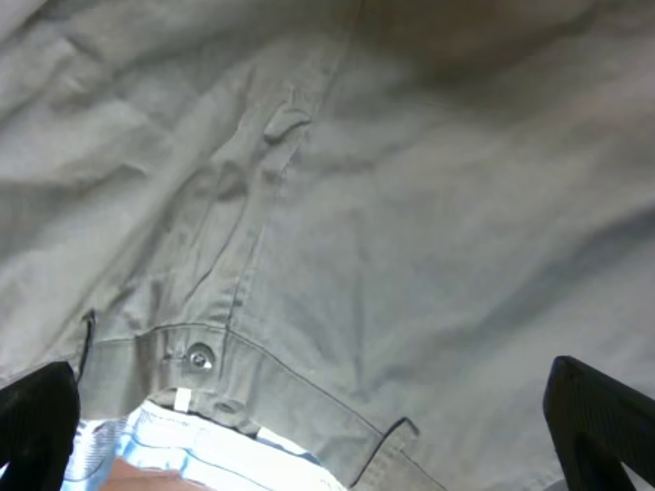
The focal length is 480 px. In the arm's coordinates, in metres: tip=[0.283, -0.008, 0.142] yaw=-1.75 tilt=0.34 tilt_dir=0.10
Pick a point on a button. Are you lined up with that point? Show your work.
Button: pixel (198, 355)
Where the gripper would land: (337, 264)
Gap right in the image ≈ -0.075 m
Gap up in the image ≈ -0.053 m
Image right, in the arm's axes = (cos(yaw), sin(yaw)) = (cos(-1.75), sin(-1.75)) = (-0.178, -0.984)
Image up, in the arm's axes = (-sin(yaw), cos(yaw)) = (0.984, -0.178)
Move = gap right · image right + gap up · image up = -0.075 · (-0.178, -0.984) + (-0.053) · (0.984, -0.178) = (-0.039, 0.083) m
Target = tip + move = (0.283, -0.008) + (-0.039, 0.083) = (0.244, 0.075) m
Distance to move = √((-0.039)² + 0.083²) = 0.092 m
Lined up (within 0.02 m)? 0.092 ≥ 0.02, so no
